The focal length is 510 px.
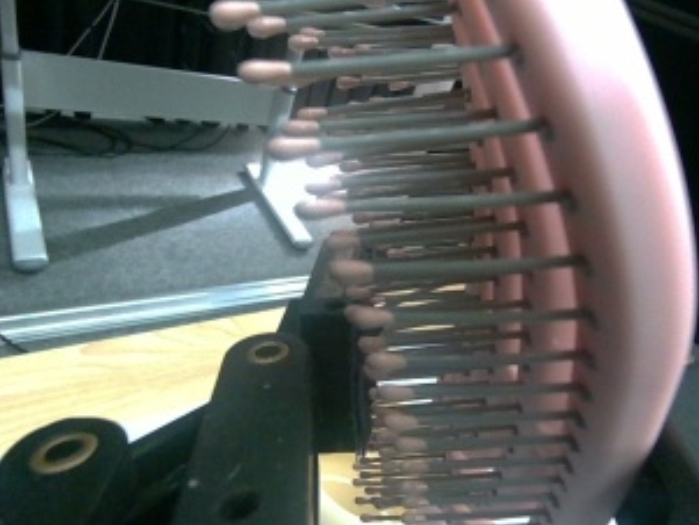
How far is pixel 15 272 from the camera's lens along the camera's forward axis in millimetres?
1270

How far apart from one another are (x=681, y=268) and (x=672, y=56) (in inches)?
49.38

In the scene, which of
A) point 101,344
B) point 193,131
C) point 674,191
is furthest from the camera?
point 193,131

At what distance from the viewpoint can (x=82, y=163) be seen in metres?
1.714

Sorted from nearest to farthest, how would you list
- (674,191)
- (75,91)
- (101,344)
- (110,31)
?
(674,191)
(101,344)
(75,91)
(110,31)

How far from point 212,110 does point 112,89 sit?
28.7cm

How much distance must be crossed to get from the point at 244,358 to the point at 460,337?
1.25 inches

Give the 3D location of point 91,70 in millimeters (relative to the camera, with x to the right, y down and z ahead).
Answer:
(-697, -522, 1422)

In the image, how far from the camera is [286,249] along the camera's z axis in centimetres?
164.2

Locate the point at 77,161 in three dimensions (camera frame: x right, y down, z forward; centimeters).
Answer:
(-88.0, -33.0, 171.3)

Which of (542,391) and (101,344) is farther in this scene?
(101,344)

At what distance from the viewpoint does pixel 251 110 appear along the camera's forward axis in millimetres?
1695

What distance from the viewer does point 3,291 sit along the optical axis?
47.83 inches

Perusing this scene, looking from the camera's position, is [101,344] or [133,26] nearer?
[101,344]

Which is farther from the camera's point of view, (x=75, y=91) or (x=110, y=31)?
(x=110, y=31)

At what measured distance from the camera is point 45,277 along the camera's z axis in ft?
4.211

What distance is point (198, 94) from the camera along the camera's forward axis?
1580 millimetres

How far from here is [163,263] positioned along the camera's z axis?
1.439 m

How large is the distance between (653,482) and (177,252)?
1.530 m

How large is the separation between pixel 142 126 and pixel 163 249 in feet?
2.560

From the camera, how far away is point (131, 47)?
164.9cm

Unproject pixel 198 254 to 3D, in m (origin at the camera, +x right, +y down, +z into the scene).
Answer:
(-0.436, -0.024, 1.515)
